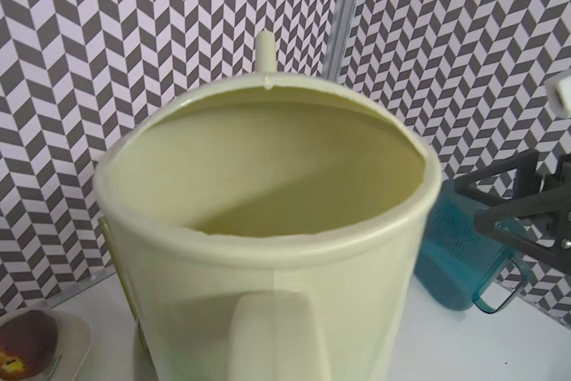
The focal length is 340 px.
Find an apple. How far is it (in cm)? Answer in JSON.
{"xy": [23, 341], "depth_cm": 43.2}
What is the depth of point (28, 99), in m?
0.416
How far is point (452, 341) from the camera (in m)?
0.578
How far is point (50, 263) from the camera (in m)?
0.551
